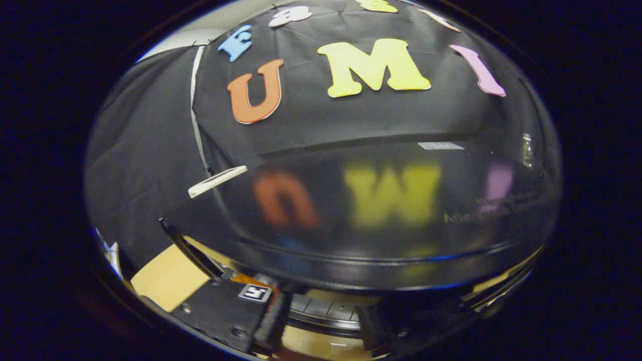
Query: what depth is pixel (367, 213) at
(Unit: mm) A rough figure will do.
Result: The distance from the camera to pixel (367, 213) is 75 millimetres.
Query: what depth is pixel (403, 227) at
(Unit: mm) A rough figure will do.
Result: The distance from the camera to pixel (403, 227) is 60 millimetres.
Query: what depth is pixel (193, 247) at
(Unit: mm) A rough figure will do.
Result: The distance from the camera to pixel (193, 247) is 111 millimetres.
Query: what depth is pixel (316, 136) at
(Unit: mm) A rough figure will do.
Result: The distance from the camera to pixel (316, 136) is 535 millimetres.
